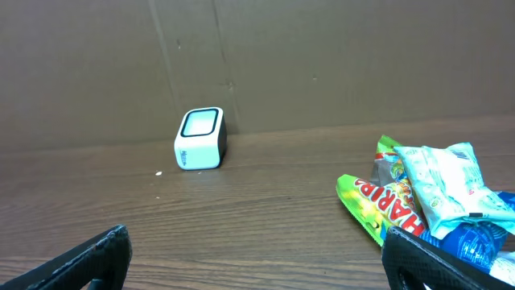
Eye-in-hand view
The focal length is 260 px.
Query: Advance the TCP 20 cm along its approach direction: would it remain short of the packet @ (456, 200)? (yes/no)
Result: No
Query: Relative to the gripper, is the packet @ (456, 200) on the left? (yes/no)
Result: No
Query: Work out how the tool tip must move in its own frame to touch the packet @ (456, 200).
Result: 18.8 cm right / 7.7 cm down / 12.8 cm forward
